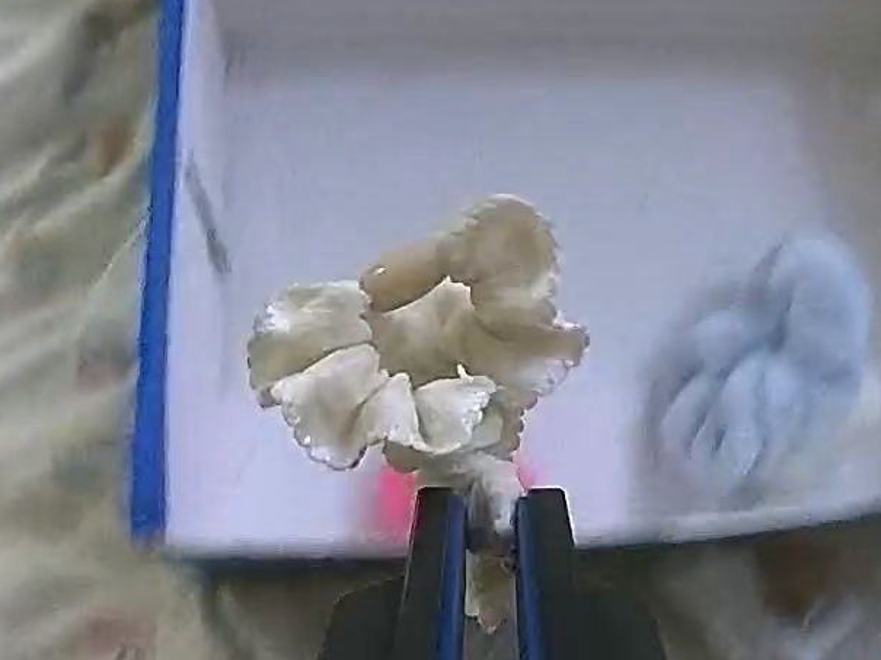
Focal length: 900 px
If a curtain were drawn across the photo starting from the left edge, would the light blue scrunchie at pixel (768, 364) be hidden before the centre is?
No.
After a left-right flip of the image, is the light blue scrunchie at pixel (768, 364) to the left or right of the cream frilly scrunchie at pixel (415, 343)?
Left.
